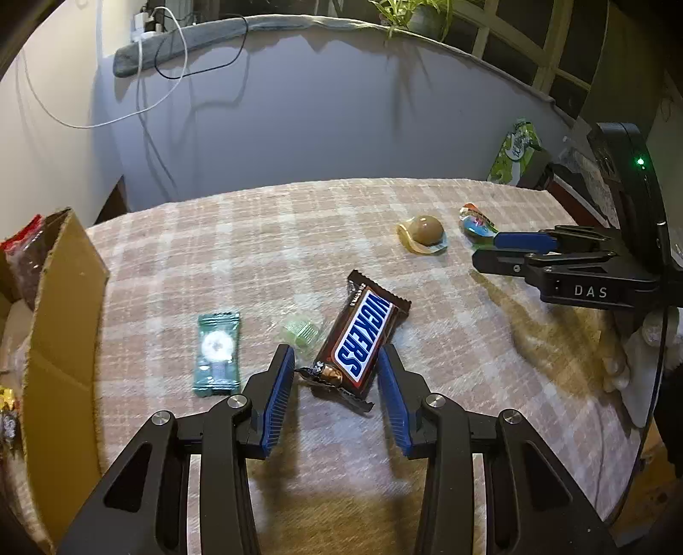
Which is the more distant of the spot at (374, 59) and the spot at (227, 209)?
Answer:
spot at (374, 59)
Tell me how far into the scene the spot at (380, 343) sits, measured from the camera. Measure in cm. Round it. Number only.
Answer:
13
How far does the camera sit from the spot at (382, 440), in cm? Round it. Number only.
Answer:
11
